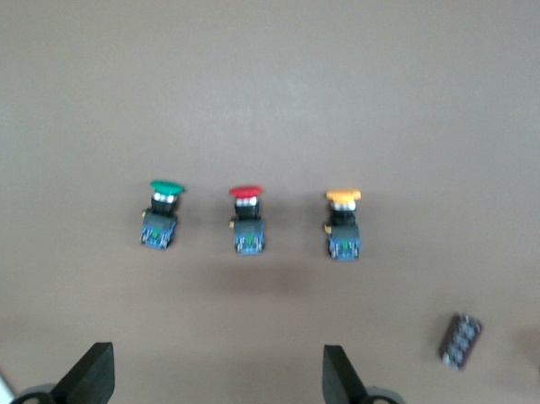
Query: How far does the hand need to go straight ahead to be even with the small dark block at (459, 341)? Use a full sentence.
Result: In the pointing direction, the distance still to close between the jaws and the small dark block at (459, 341) is 0.256 m.
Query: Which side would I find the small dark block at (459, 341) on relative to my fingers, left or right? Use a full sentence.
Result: To center on the small dark block at (459, 341), the arm must translate right.
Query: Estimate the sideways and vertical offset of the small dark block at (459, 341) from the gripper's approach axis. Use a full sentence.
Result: Aligning the claw with the small dark block at (459, 341) in gripper coordinates takes 0.274 m right and 0.115 m down.
